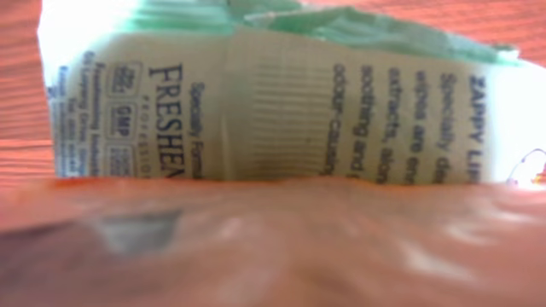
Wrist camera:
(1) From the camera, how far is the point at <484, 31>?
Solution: 0.251 m or so.
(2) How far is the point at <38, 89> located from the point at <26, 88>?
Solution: Somewhere around 0.009 m.
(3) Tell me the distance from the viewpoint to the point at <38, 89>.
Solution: The point at <38, 89> sits about 0.230 m away.
